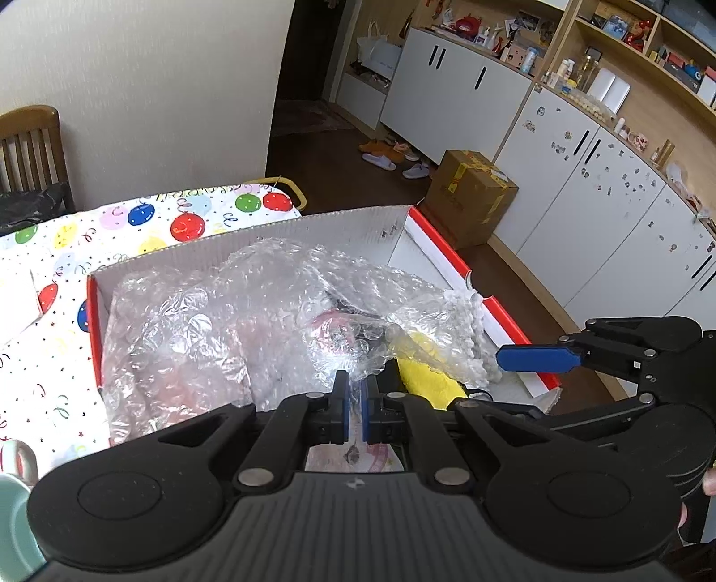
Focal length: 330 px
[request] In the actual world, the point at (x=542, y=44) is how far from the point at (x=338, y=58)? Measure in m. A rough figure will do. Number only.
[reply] 1.70
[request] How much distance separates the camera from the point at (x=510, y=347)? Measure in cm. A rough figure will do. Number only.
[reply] 21
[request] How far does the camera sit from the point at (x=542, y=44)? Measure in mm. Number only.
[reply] 1337
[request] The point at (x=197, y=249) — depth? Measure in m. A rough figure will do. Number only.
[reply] 0.22
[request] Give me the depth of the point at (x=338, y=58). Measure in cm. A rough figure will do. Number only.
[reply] 234
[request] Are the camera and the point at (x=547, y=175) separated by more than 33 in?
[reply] yes
